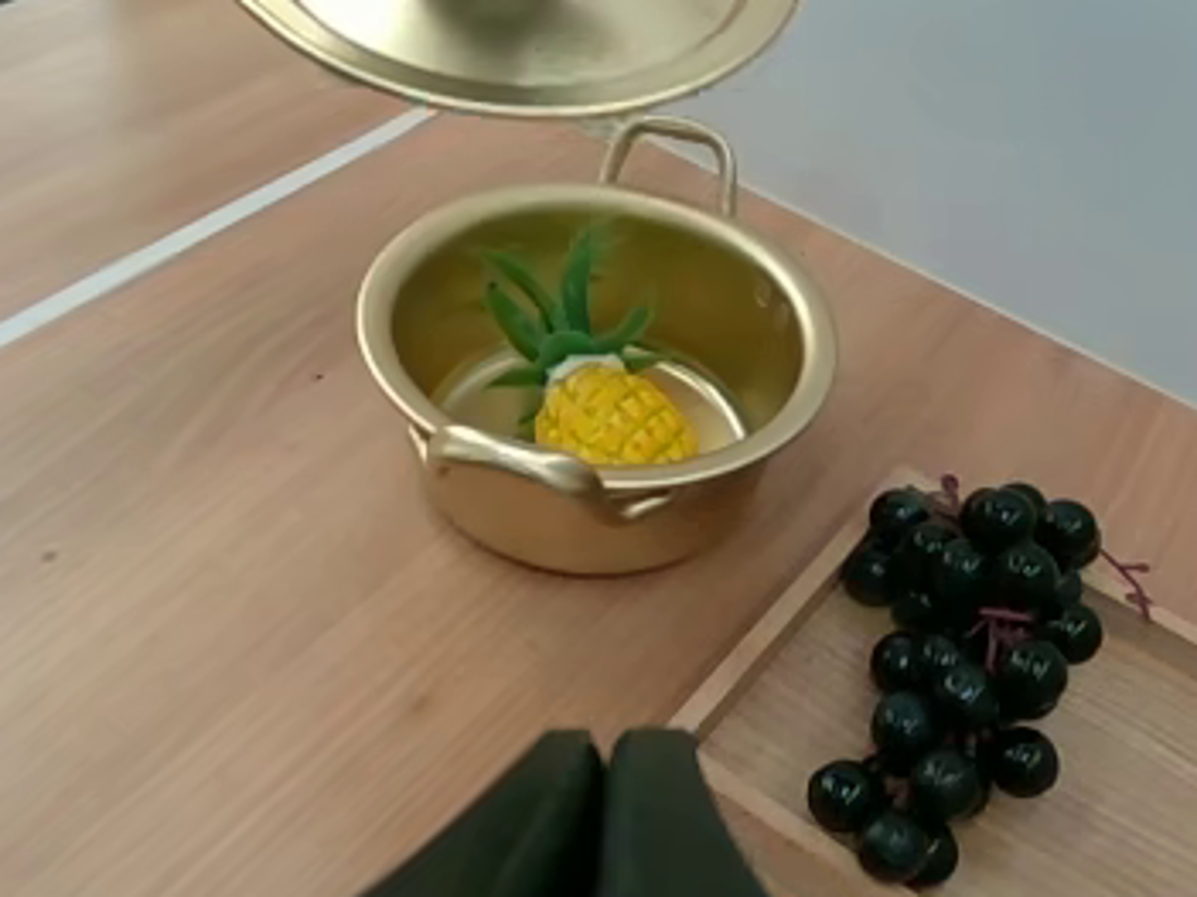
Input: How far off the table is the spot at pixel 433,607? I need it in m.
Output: 0.000 m
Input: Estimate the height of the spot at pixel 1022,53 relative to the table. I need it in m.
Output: 0.124 m
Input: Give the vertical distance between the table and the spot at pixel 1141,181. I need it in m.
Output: 0.092 m
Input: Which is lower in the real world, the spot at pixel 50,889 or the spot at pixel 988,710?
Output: the spot at pixel 50,889
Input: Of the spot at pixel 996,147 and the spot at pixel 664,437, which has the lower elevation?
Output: the spot at pixel 664,437
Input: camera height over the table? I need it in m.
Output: 0.365 m
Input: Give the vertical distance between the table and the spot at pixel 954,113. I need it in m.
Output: 0.085 m
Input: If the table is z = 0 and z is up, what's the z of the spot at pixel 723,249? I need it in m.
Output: 0.067 m
